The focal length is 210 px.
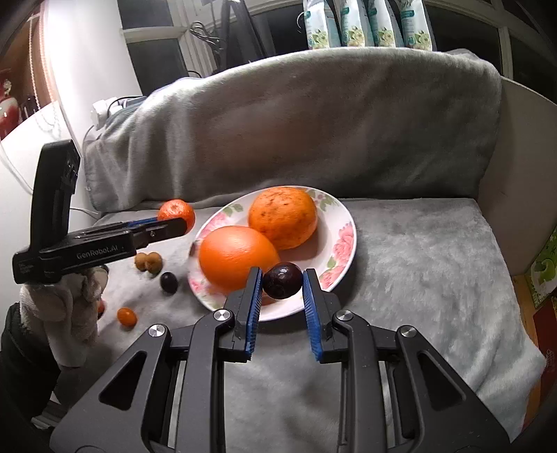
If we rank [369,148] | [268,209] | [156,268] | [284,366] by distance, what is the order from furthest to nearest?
[156,268]
[369,148]
[268,209]
[284,366]

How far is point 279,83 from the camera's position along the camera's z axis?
0.20 metres

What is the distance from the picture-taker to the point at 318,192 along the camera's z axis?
251 mm

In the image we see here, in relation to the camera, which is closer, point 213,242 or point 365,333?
point 365,333

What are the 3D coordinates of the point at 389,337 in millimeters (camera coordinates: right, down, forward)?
(42, 45, 65)

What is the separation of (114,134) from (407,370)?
474 mm

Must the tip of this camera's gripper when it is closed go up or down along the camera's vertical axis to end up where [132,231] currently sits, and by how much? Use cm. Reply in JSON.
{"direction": "up", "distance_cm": 2.7}

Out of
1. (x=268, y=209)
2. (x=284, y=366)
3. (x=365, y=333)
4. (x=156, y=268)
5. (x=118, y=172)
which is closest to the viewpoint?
(x=365, y=333)

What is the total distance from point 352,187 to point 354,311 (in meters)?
0.16

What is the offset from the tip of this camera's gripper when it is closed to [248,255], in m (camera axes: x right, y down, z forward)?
(-0.025, -0.010, 0.030)

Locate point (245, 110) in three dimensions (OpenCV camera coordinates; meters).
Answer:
(-0.042, -0.132, 0.234)

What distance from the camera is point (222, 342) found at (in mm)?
65

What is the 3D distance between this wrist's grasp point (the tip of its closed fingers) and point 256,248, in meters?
0.04

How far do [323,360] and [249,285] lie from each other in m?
0.05

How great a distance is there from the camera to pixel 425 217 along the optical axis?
214mm

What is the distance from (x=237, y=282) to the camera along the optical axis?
6.13 inches

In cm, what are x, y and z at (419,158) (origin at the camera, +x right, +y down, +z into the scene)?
(16.9, -7.4, 21.3)

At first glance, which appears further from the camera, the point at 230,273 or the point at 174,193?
the point at 174,193

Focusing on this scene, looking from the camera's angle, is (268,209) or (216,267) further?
(268,209)

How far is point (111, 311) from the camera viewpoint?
211mm

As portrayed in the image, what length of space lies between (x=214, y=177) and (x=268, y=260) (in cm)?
20.1

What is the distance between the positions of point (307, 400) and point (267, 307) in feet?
0.28

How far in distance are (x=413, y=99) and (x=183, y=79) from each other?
31.6cm

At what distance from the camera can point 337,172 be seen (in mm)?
263

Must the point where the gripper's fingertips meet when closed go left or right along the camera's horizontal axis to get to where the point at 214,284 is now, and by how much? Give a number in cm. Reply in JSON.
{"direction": "left", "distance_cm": 5.7}

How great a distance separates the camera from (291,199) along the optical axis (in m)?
0.20

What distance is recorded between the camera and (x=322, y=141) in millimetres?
241
